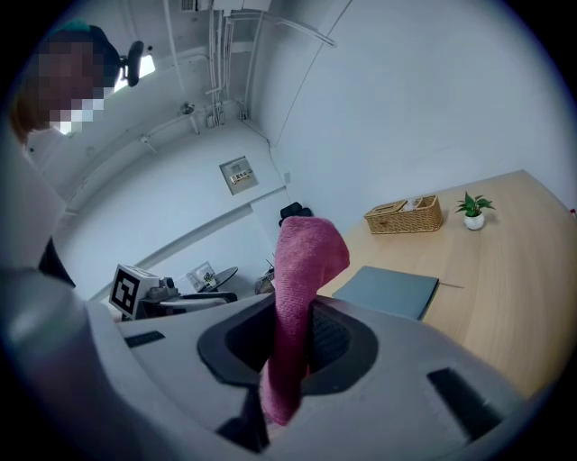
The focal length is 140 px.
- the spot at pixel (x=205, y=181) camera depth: 1.93 m.
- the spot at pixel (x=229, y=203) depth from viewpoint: 2.05 m.
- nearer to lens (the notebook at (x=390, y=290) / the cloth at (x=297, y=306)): The cloth.
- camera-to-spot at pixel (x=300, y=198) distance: 2.28 m.
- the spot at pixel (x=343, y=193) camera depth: 1.39 m.
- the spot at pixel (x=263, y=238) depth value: 2.26 m.
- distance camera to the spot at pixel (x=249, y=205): 2.20 m.
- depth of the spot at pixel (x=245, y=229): 2.16 m.
